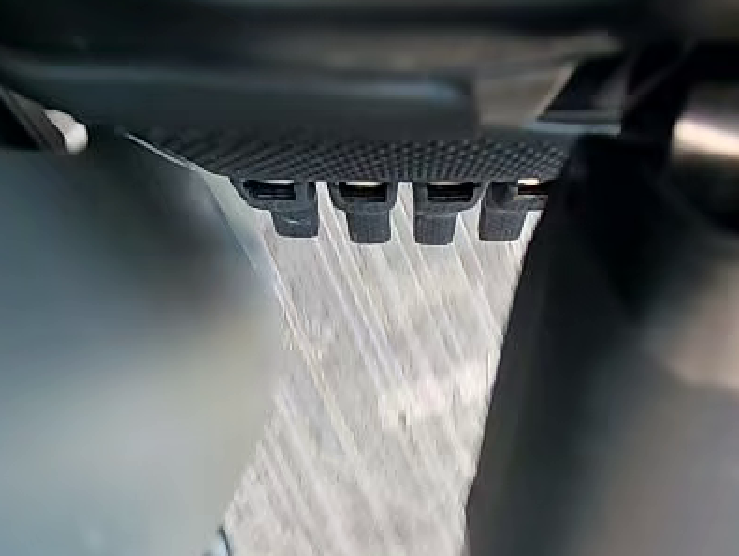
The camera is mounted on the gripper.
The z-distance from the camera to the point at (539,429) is 4.6 centimeters.
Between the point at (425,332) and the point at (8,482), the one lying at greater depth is the point at (425,332).
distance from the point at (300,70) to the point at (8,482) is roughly 9.0 centimeters
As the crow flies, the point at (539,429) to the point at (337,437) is 58.3 centimeters.
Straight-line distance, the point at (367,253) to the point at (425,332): 10.5 centimeters.
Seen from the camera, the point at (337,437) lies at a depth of 60.3 centimeters.
